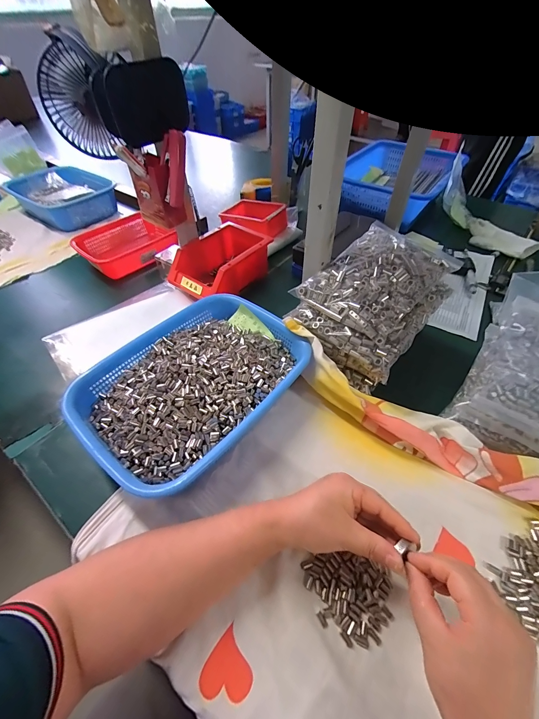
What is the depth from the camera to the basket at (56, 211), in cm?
83.5
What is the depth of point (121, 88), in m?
0.39
